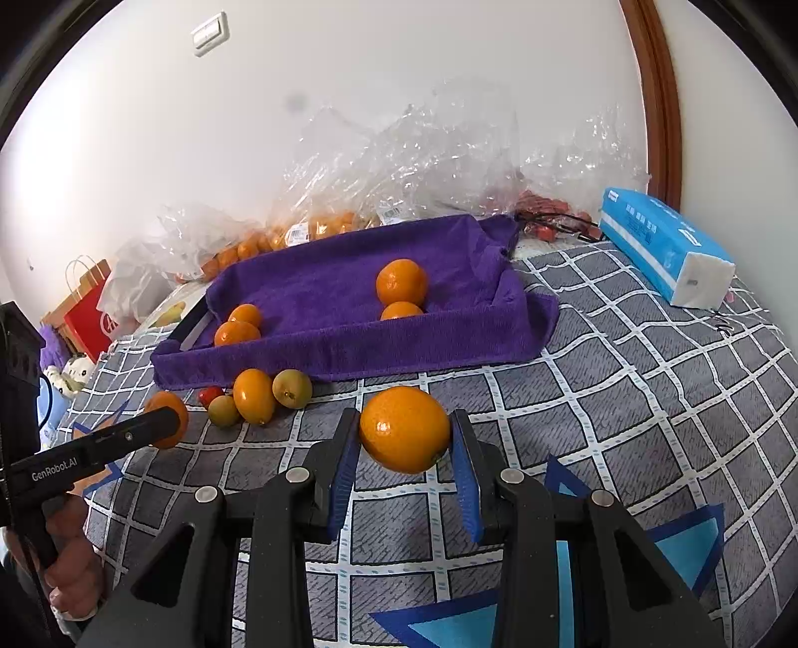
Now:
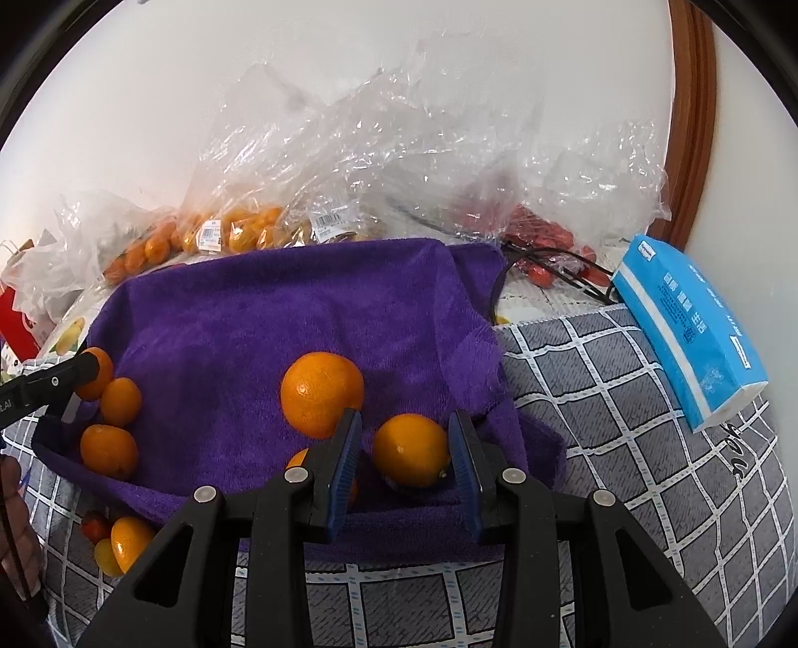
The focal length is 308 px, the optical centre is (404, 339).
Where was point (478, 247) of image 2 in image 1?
[497, 218]
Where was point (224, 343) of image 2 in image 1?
[326, 287]
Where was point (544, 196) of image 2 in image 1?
[544, 181]
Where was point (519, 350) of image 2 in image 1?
[528, 270]
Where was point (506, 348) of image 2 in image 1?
[520, 269]
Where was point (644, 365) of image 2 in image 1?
[621, 267]
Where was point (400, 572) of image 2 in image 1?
[456, 373]
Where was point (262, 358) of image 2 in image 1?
[357, 289]
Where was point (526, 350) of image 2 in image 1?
[534, 269]
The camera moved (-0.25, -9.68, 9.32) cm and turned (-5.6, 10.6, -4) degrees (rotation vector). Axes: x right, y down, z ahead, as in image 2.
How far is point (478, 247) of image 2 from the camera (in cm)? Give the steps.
Same point in image 1: (497, 218)
Lens distortion: too large to triangulate
Depth by eye ≈ 25.0 cm
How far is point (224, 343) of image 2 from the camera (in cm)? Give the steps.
Same point in image 1: (326, 287)
Lens distortion: too large to triangulate
Depth by eye ≈ 20.1 cm
